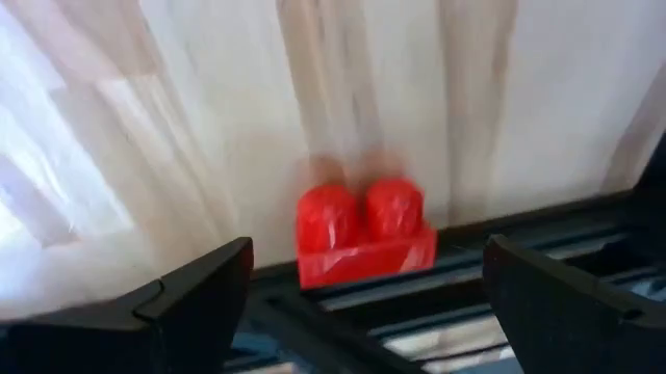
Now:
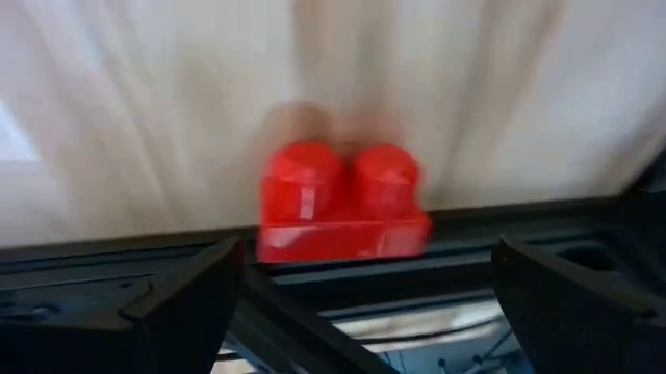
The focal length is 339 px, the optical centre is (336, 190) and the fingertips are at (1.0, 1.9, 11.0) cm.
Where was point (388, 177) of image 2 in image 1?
[394, 204]
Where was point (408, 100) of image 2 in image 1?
[401, 139]
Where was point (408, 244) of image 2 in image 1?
[422, 259]
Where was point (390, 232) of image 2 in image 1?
[404, 249]
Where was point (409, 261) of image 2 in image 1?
[432, 275]
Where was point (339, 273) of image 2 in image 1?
[375, 293]
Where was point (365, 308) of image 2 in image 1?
[408, 323]
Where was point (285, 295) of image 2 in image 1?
[333, 316]
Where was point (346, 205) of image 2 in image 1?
[363, 232]
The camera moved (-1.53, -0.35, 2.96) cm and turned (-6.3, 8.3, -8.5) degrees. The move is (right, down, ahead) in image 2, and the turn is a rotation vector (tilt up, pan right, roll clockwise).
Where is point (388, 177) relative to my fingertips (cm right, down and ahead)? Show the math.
In image 1: (394, 204)
Lens distortion: small
Corrected for the turn = (394, 204) rotated by (6.3, -8.3, 8.5) degrees = (345, 172)
Disparity in x = 345 - 388 = -43 px
Pixels from centre = 345 - 336 = 9 px
Depth = (focal length * move right - pixels from centre * move ahead) / disparity = (339 * (-1.53) - 9 * 2.96) / (-43) = (-518.67 - 26.64) / (-43) = -545.31 / (-43) = 12.7 cm
Right of the camera = (x - centre x) * depth / focal length = (388 - 336) * 12.7 / 339 = 1.9 cm
Down from the camera = (y - centre y) * depth / focal length = (177 - 190) * 12.7 / 339 = -0.5 cm
From the fingertips = (right, down, depth) - fingertips = (1.9, -0.5, 12.7) - (1.0, 1.9, 11.0) = (0.9, -2.4, 1.7) cm
Would closing now pinch that exact spot? no
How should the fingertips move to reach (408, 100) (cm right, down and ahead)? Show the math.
In image 1: (401, 139)
Lens distortion: small
Corrected for the turn = (401, 139) rotated by (6.3, -8.3, 8.5) degrees = (362, 108)
Disparity in x = 362 - 408 = -46 px
Pixels from centre = 362 - 336 = 26 px
Depth = (focal length * move right - pixels from centre * move ahead) / disparity = (339 * (-1.53) - 26 * 2.96) / (-46) = (-518.67 - 76.96) / (-46) = -595.63 / (-46) = 12.9 cm
Right of the camera = (x - centre x) * depth / focal length = (408 - 336) * 12.9 / 339 = 2.7 cm
Down from the camera = (y - centre y) * depth / focal length = (100 - 190) * 12.9 / 339 = -3.4 cm
From the fingertips = (right, down, depth) - fingertips = (2.7, -3.4, 12.9) - (1.0, 1.9, 11.0) = (1.7, -5.3, 1.9) cm
Would closing now pinch that exact spot? no
